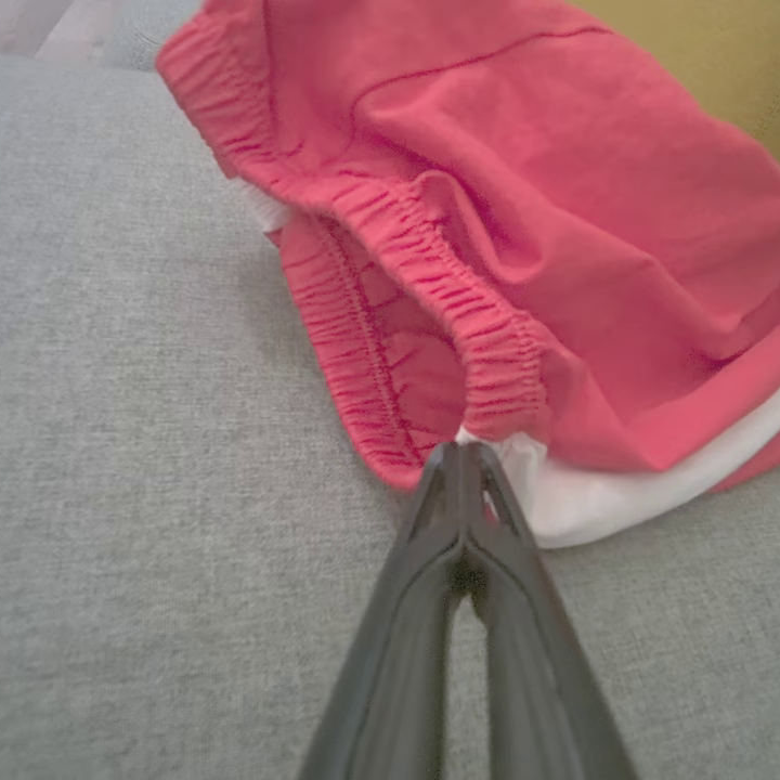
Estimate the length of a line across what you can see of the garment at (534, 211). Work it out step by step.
Actual size ~ 12.1 cm
Opposite edges: (307, 330), (713, 118)
Apparent size = sqrt((713 - 307)**2 + (330 - 118)**2) = 458 px
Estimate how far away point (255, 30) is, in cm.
12.0
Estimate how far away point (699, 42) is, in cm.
58.9
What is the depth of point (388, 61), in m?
0.121
